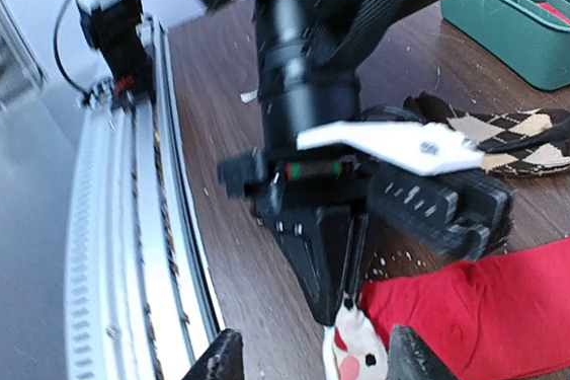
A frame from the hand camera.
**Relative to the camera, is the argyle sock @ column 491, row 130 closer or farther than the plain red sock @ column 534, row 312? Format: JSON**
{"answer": "farther"}

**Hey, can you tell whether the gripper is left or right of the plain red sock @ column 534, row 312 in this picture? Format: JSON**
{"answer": "left"}

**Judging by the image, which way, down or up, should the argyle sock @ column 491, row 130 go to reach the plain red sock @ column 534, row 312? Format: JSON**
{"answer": "down"}

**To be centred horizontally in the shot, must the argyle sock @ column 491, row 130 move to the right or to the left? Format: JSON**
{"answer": "left"}

